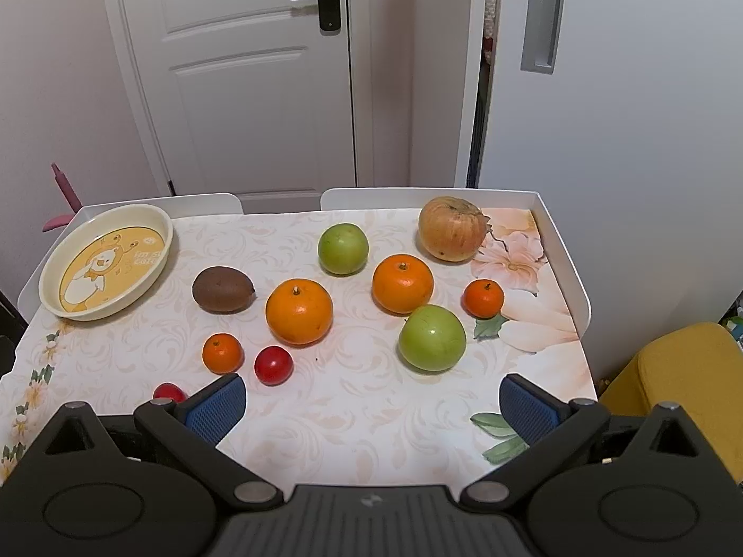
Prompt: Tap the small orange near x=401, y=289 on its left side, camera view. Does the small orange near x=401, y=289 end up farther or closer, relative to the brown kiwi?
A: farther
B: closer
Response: A: farther

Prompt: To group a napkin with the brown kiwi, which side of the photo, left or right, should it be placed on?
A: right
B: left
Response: B: left

